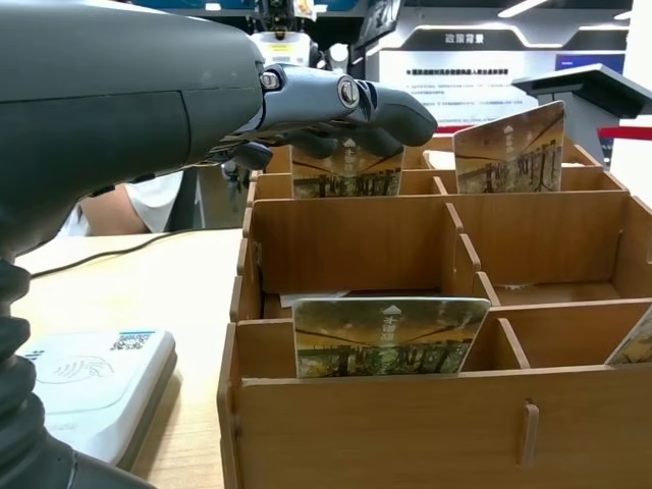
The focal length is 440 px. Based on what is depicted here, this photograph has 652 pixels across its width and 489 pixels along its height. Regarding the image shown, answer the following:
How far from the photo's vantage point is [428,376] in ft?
0.450

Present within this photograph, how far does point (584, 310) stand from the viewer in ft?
0.523

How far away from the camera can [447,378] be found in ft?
0.446

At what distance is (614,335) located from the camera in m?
0.164

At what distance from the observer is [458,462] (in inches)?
5.64

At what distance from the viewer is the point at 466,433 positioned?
14.1 centimetres

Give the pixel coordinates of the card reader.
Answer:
[95,382]

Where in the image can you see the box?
(458,406)

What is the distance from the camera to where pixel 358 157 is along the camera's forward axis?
0.657 ft

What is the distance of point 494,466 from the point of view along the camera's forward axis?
0.473 ft
